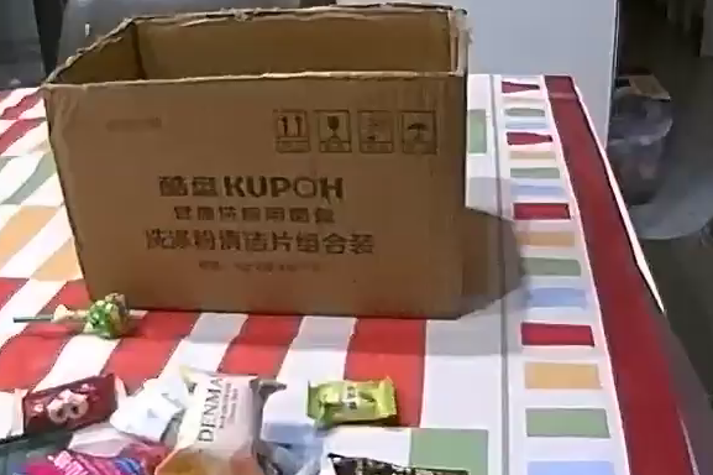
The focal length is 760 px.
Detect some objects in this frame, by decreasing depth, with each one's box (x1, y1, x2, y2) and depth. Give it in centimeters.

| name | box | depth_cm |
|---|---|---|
| green wrapped lollipop | [16, 293, 133, 340] | 42.0 |
| cardboard box | [44, 5, 467, 317] | 38.4 |
| small green snack packet | [306, 379, 398, 428] | 36.0 |

